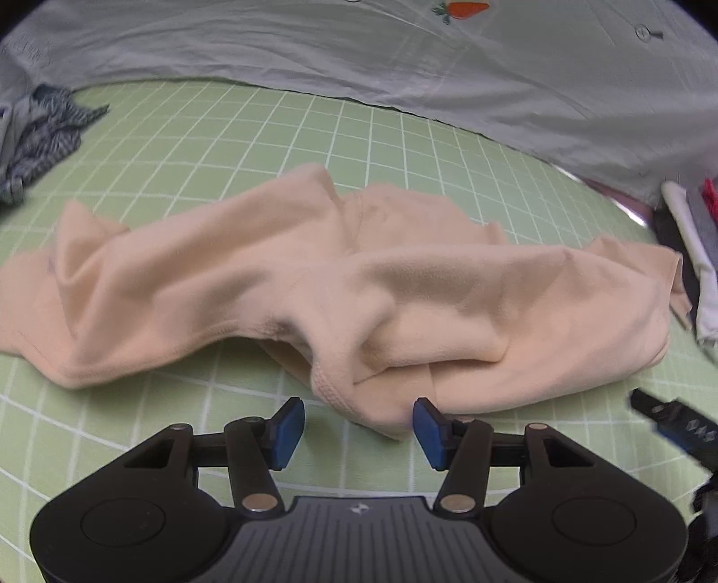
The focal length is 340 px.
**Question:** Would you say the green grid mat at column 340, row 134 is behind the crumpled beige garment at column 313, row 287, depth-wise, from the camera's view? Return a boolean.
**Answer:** true

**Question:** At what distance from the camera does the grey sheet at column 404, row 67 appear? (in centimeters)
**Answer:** around 34.8 cm

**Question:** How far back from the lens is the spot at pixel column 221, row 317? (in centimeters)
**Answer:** around 14.7 cm

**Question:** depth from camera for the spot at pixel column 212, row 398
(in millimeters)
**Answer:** around 168 mm

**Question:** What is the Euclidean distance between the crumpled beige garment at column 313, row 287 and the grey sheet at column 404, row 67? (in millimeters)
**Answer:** around 399 mm

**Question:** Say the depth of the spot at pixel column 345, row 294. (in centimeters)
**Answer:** around 14.5 cm

